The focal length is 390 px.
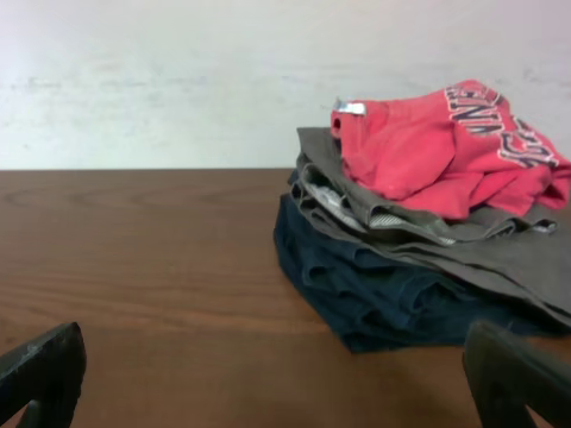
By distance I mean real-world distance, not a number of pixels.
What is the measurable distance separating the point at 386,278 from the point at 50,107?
58.4 cm

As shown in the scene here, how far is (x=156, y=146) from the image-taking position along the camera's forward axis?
62.1 cm

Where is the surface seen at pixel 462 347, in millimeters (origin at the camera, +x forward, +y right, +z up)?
(308, 139, -105)

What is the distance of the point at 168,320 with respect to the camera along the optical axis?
341 millimetres

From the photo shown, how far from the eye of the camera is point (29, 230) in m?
0.479

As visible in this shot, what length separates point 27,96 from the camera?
1.944 ft

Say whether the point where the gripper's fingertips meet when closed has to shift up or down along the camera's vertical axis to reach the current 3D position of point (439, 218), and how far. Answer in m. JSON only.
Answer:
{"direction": "up", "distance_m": 0.031}

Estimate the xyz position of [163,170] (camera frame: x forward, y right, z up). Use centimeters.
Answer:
(63.1, -20.2, 7.2)

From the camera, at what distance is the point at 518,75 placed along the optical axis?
539 mm

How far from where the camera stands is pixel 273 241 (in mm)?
445

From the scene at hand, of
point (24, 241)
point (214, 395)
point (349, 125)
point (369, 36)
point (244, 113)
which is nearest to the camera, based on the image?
point (214, 395)

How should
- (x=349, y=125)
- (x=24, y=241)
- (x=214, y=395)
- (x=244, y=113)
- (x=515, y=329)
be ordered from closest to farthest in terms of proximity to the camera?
1. (x=214, y=395)
2. (x=515, y=329)
3. (x=349, y=125)
4. (x=24, y=241)
5. (x=244, y=113)

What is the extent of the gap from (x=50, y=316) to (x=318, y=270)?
9.84 inches

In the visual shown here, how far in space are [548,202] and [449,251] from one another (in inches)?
4.37

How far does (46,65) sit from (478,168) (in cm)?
60.7

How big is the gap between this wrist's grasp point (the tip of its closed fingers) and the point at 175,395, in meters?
0.220

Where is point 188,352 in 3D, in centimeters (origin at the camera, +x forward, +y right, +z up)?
(31.0, -7.9, -11.2)

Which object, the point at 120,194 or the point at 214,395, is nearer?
the point at 214,395

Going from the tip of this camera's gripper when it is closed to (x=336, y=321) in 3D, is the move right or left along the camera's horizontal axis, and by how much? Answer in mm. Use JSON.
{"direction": "right", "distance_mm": 43}

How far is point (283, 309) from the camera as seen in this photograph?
1.151 feet

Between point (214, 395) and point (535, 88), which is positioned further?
point (535, 88)

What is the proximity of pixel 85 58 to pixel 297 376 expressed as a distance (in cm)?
54.1

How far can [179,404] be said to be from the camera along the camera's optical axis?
27.0cm

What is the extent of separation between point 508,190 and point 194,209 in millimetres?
362

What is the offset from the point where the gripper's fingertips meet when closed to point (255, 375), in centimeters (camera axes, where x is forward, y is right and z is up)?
(19.6, -1.9, -8.7)

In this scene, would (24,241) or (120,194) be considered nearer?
(24,241)

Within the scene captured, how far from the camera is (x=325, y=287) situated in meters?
0.337
